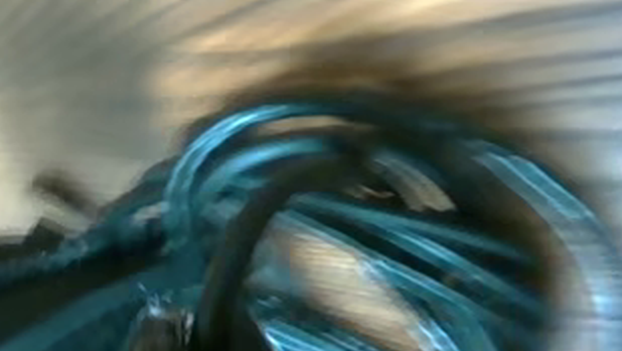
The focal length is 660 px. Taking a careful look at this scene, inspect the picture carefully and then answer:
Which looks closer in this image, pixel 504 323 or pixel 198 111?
pixel 504 323

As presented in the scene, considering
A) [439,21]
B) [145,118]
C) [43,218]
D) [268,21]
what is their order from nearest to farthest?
[439,21] < [268,21] < [145,118] < [43,218]

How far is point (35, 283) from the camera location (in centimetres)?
16.2

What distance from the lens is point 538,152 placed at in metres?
0.117

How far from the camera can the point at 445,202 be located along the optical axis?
133 mm

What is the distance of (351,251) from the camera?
143 mm

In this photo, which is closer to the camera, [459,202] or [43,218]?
[459,202]

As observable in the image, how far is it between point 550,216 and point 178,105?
9.7cm

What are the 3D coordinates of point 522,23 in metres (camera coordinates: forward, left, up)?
(0.104, -0.032, 0.024)

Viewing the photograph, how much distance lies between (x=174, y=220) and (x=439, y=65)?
8.3cm

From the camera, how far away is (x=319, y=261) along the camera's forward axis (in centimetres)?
17.2

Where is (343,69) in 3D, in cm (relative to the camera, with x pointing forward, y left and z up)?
(13.1, -0.6, 2.1)

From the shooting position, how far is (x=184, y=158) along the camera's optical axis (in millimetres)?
164

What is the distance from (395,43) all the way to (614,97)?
0.036 m

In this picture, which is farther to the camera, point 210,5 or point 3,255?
point 3,255

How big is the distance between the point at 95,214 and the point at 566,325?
0.183m

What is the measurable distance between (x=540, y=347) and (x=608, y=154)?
0.049 metres

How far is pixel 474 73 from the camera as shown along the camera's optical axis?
0.375ft

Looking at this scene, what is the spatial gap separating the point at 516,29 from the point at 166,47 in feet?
0.293

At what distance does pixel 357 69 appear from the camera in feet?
0.423

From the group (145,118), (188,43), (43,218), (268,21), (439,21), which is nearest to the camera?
(439,21)

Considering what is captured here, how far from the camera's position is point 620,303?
128mm

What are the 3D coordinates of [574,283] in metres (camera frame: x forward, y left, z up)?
(0.129, -0.047, -0.019)
